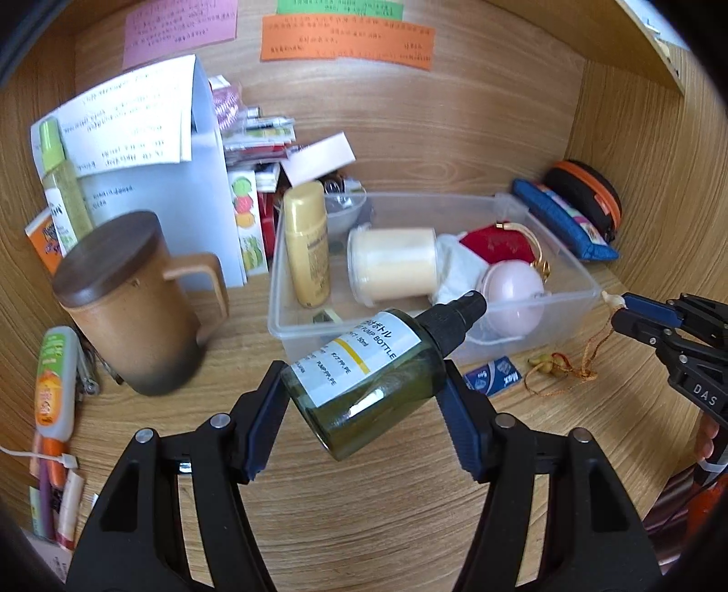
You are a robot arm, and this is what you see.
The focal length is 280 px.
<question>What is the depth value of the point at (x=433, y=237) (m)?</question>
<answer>Approx. 0.202 m.</answer>
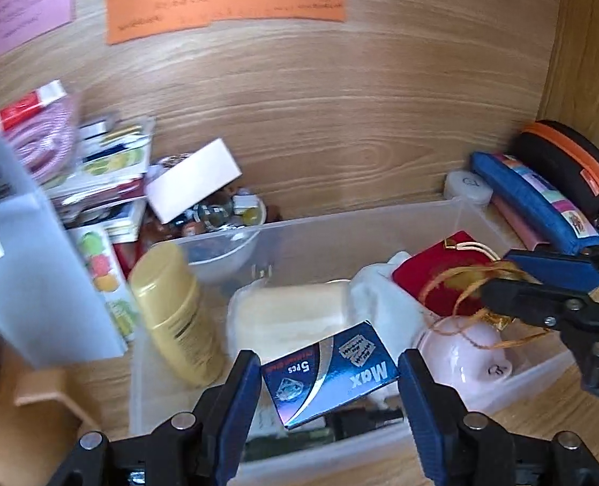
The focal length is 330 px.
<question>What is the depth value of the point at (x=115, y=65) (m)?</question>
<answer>Approx. 0.218 m.</answer>
